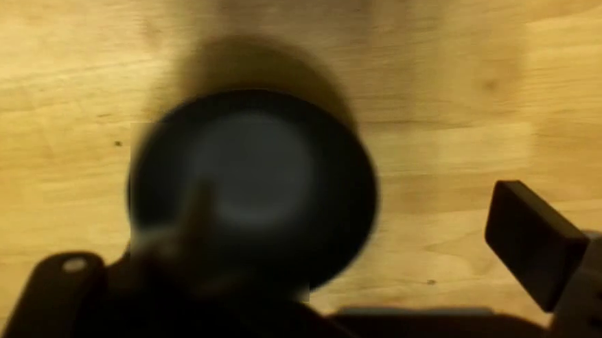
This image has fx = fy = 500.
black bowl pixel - [255, 162]
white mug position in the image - Not visible
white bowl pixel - White bowl not visible
